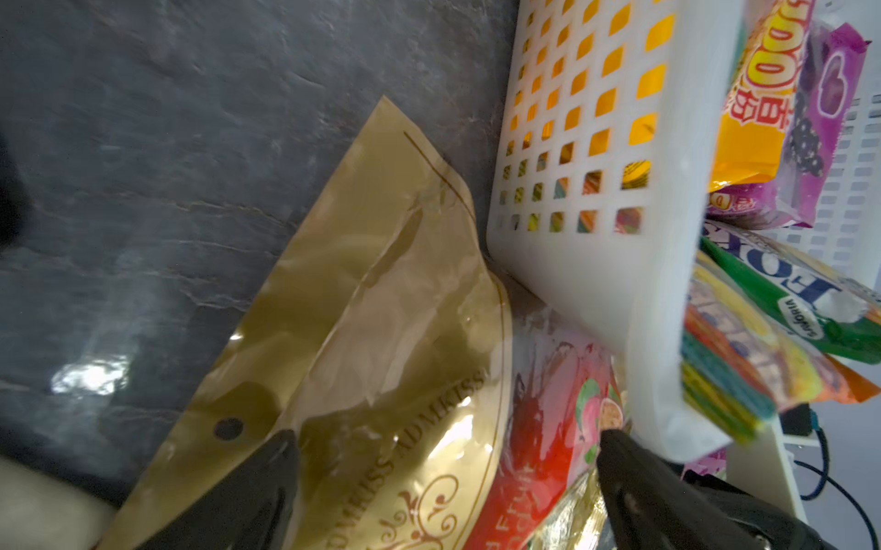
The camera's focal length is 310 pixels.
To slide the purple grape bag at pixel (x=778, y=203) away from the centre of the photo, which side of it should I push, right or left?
Left.
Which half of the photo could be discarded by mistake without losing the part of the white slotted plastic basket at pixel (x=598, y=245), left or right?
Left.
